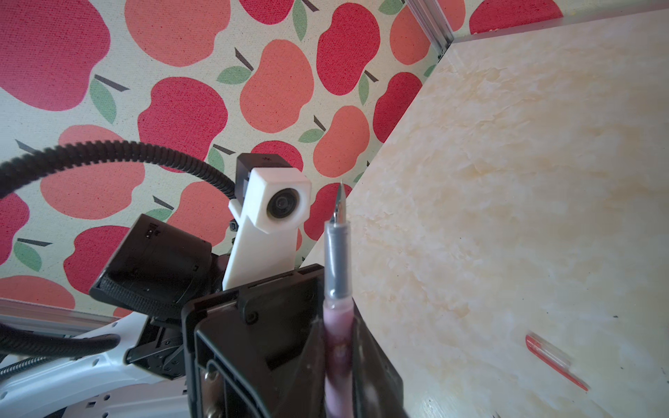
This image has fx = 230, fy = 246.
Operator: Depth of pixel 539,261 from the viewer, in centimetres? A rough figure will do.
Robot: Around 28 cm.
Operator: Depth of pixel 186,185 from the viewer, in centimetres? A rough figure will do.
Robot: Around 52 cm.
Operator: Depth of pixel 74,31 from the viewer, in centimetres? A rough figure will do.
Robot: Around 37 cm.
